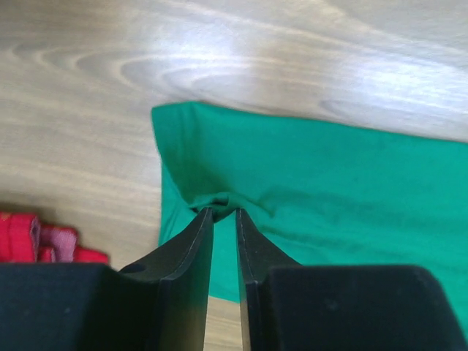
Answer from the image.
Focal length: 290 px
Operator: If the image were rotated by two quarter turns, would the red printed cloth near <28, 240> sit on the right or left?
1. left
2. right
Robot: 2.
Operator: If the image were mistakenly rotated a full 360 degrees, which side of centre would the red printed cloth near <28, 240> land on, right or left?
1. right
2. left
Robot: 2.
